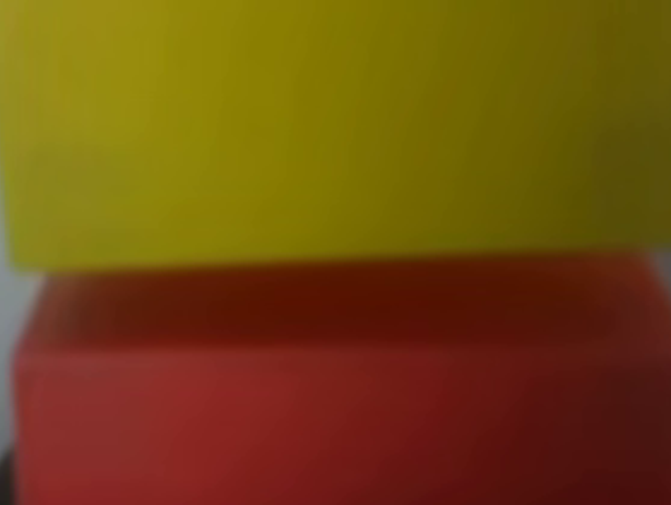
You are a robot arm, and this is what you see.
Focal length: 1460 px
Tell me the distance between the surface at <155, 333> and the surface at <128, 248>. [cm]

0.8 cm

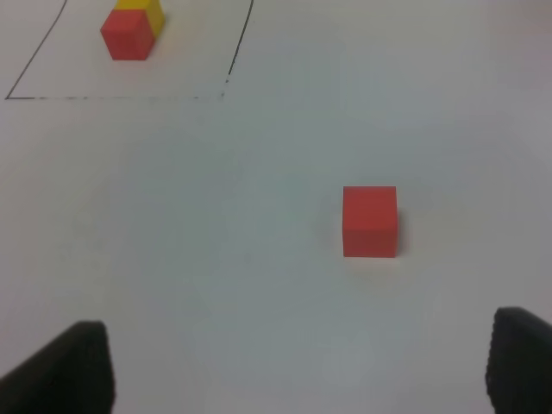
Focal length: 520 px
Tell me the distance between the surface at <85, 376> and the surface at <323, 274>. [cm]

30.6 cm

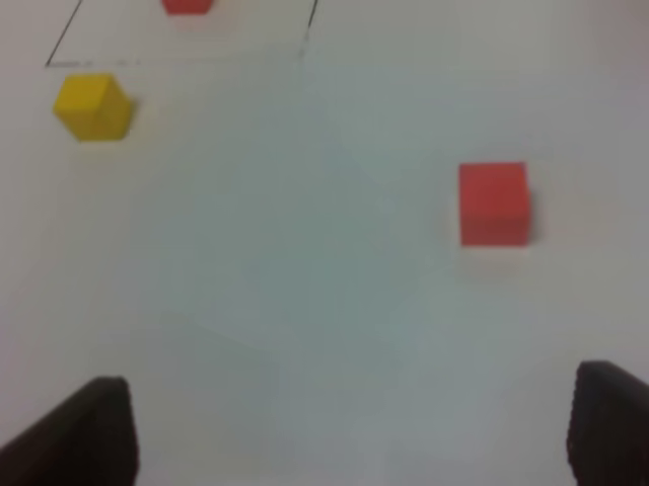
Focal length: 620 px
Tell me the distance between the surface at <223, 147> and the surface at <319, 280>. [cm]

14.8 cm

